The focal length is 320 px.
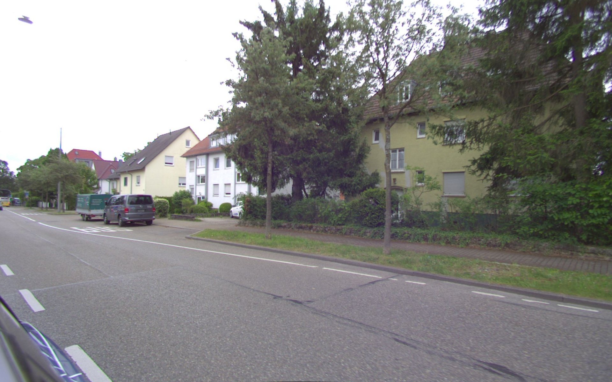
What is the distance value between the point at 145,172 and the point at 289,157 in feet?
104

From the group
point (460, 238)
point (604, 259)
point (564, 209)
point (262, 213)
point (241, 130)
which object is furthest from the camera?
point (262, 213)

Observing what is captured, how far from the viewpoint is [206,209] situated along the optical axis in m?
28.8

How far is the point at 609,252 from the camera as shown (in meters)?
7.45

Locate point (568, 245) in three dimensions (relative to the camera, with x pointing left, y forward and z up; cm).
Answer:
(-674, 802, -138)

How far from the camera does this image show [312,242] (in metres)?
10.4

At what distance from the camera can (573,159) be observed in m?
8.15

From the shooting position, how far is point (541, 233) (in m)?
8.70

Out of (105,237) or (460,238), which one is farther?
(105,237)

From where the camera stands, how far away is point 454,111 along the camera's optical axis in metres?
7.45

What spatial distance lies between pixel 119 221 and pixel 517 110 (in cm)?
2094

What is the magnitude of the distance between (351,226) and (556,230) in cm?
645

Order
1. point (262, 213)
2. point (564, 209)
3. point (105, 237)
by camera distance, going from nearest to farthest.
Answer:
1. point (564, 209)
2. point (105, 237)
3. point (262, 213)

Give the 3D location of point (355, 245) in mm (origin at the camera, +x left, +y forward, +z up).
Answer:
(-1782, 10485, -1774)

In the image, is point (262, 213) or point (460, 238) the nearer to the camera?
point (460, 238)

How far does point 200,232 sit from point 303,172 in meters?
5.77

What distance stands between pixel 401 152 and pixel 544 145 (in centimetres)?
1201

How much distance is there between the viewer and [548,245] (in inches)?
326

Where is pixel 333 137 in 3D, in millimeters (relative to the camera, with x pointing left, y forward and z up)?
(-1657, 16316, 2642)

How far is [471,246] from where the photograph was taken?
31.0 ft

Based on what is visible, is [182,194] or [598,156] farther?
[182,194]

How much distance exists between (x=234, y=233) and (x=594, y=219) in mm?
11515

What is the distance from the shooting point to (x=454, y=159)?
17.6m
